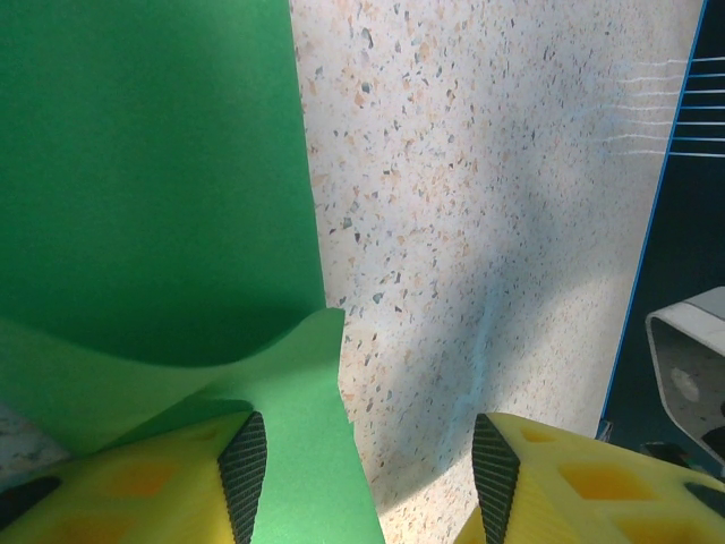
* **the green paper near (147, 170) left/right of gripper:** left
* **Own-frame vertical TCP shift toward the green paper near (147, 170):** up
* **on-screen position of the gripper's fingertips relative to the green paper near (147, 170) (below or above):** below
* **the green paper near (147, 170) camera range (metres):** 0.067
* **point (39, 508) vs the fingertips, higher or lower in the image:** lower
